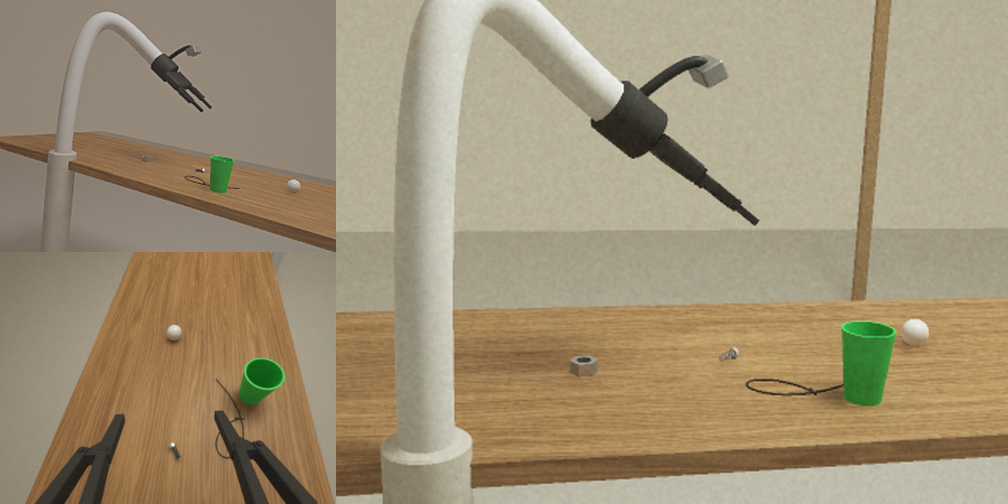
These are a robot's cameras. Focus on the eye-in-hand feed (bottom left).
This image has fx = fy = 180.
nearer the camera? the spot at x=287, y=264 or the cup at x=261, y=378 Out of the spot at x=287, y=264 and the cup at x=261, y=378, closest to the camera is the cup at x=261, y=378.
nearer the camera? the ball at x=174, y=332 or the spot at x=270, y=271 Out of the ball at x=174, y=332 and the spot at x=270, y=271, closest to the camera is the ball at x=174, y=332.
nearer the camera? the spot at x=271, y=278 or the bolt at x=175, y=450 Out of the spot at x=271, y=278 and the bolt at x=175, y=450, closest to the camera is the bolt at x=175, y=450.
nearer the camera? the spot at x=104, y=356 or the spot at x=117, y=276 Out of the spot at x=104, y=356 and the spot at x=117, y=276, closest to the camera is the spot at x=104, y=356.
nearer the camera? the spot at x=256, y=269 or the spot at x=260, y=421 Out of the spot at x=256, y=269 and the spot at x=260, y=421, closest to the camera is the spot at x=260, y=421.
